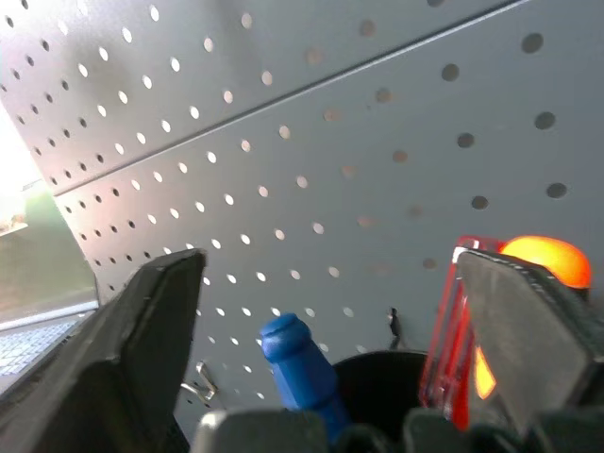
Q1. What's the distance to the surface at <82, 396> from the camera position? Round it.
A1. 2 inches

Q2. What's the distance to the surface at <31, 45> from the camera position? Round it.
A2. 11 inches

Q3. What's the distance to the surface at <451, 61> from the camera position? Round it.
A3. 7 inches

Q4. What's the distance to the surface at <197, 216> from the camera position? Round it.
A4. 11 inches

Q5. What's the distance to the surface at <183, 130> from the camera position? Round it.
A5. 10 inches

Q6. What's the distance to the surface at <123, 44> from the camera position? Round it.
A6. 9 inches

